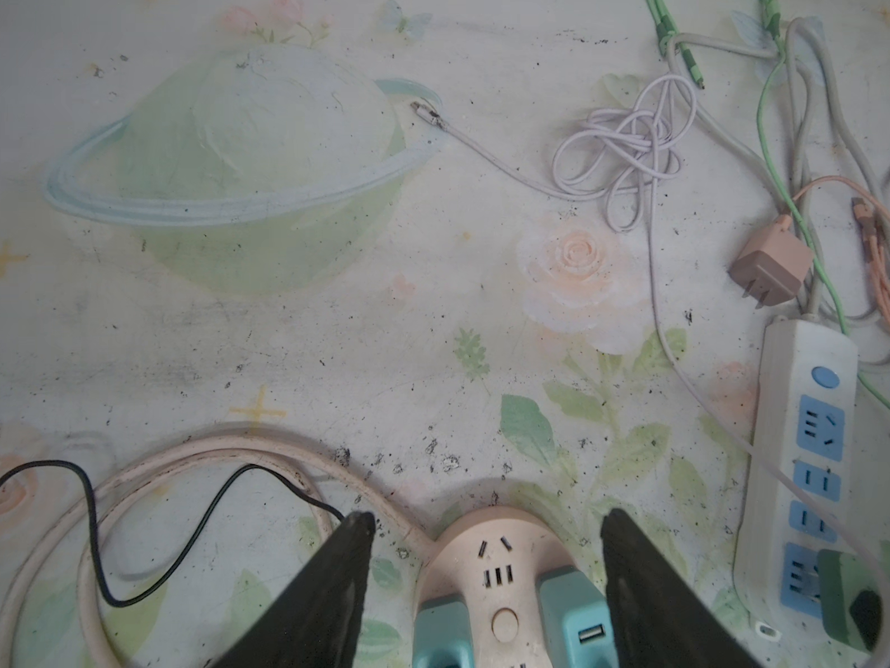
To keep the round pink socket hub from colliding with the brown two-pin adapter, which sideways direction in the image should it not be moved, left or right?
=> right
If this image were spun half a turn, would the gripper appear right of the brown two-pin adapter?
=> yes
